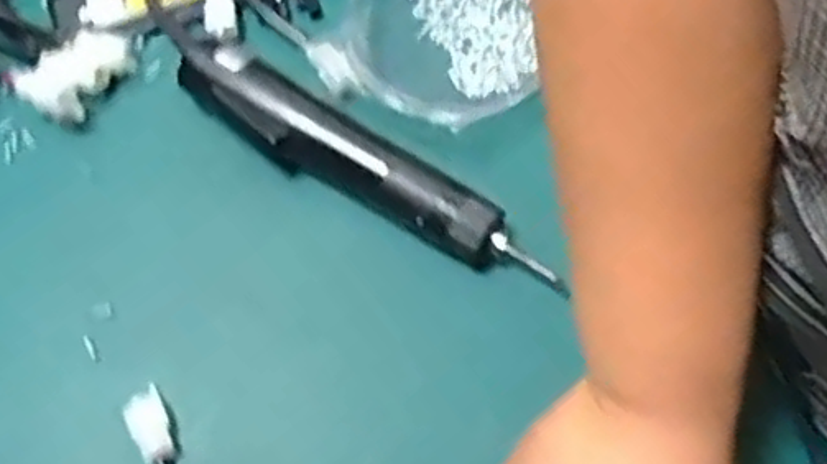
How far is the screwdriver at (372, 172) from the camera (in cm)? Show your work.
Edge pixels: (183, 59), (565, 294)
Real span parallel to the image plane ≈ 23.7 cm
Apparent span = √((565 - 183)² + (294 - 59)²) = 448 px
Focal length ≈ 1010 px
Distance = focal length × real span / apparent span = 1010 × 23.7 / 448 = 53.4 cm
